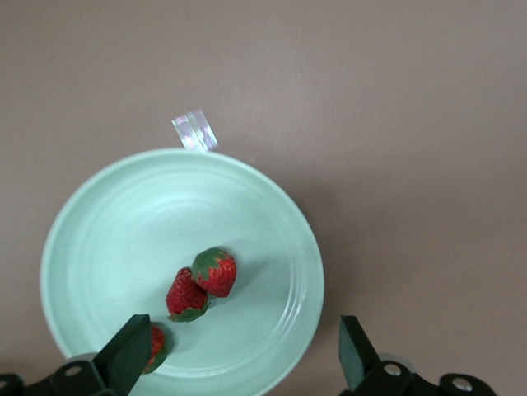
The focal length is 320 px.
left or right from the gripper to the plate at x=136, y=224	Left
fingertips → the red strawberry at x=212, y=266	7.1 centimetres
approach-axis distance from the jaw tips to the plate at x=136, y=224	7.9 centimetres
